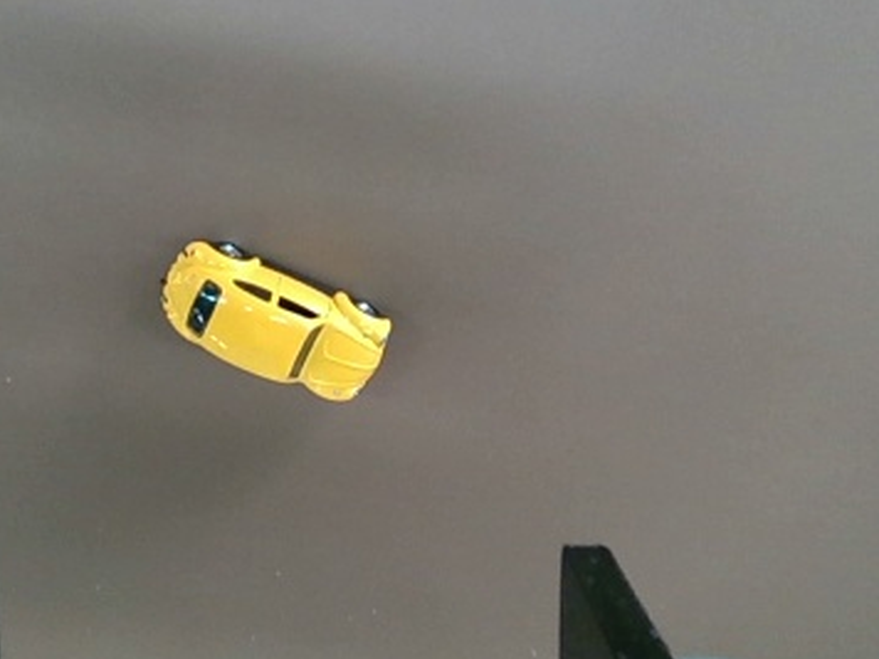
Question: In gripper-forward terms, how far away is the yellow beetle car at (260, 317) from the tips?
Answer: 25.6 cm.

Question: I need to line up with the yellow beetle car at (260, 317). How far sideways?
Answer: 2.5 cm to the left.

